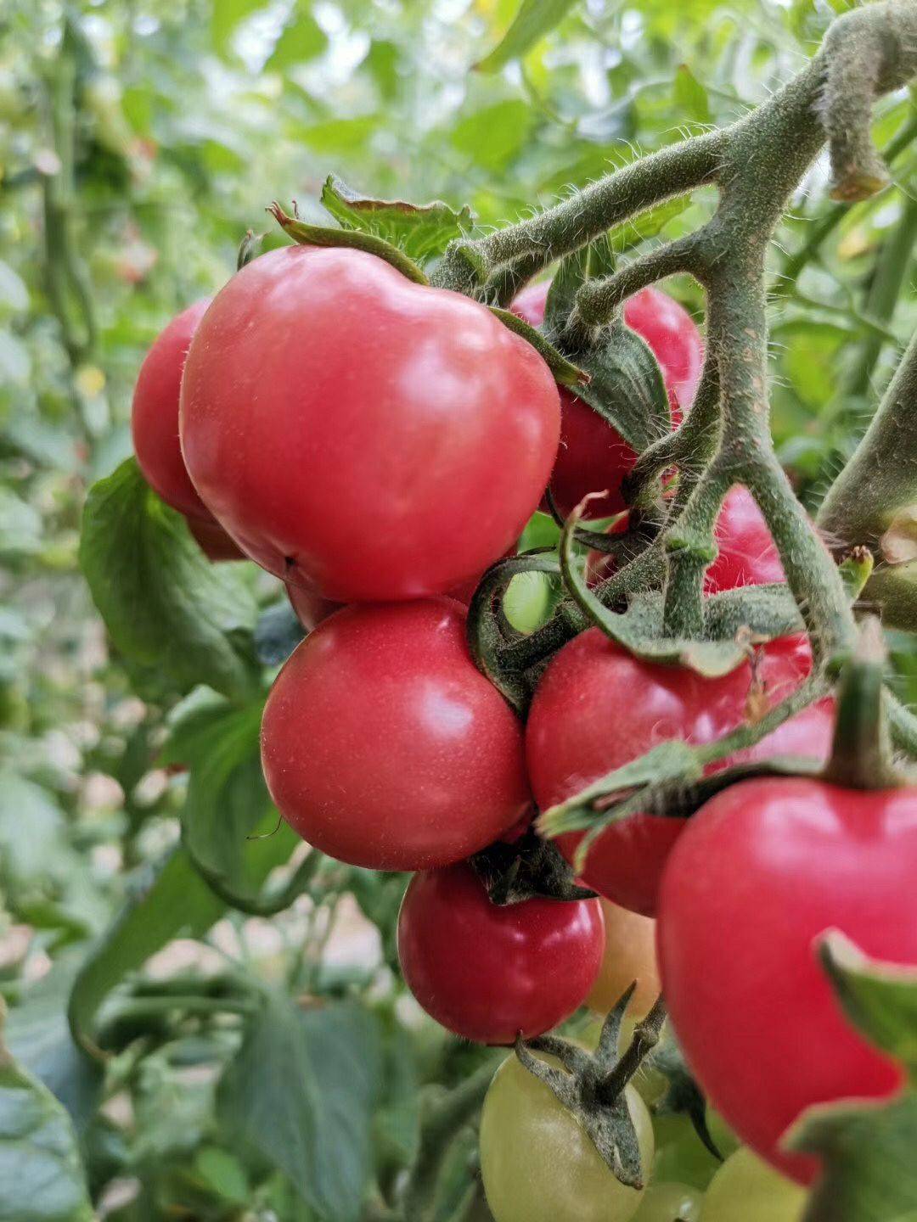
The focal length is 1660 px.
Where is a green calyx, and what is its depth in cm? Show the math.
Location: (602, 1082)
Edge pixels: (621, 1182), (627, 991)
Apparent span = sqrt((627 - 621)^2 + (1182 - 991)^2) = 191 px
True span ≈ 3.5 cm
Distance from the camera = focal length * true span / apparent span = 1660 * 3.5 / 191 = 30.4 cm
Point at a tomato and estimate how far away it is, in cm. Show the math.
Location: (364, 425)
Edge pixels: (196, 338), (530, 513)
Apparent span = sqrt((530 - 196)^2 + (513 - 338)^2) = 377 px
True span ≈ 5.8 cm
Distance from the camera = focal length * true span / apparent span = 1660 * 5.8 / 377 = 25.5 cm
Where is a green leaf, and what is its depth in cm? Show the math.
Location: (165, 591)
Edge pixels: (92, 488), (241, 696)
Apparent span = sqrt((241 - 92)^2 + (696 - 488)^2) = 256 px
True span ≈ 5.7 cm
Distance from the camera = focal length * true span / apparent span = 1660 * 5.7 / 256 = 37.0 cm
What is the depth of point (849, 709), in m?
0.215
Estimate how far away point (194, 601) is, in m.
0.373
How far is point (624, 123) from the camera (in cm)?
44.3
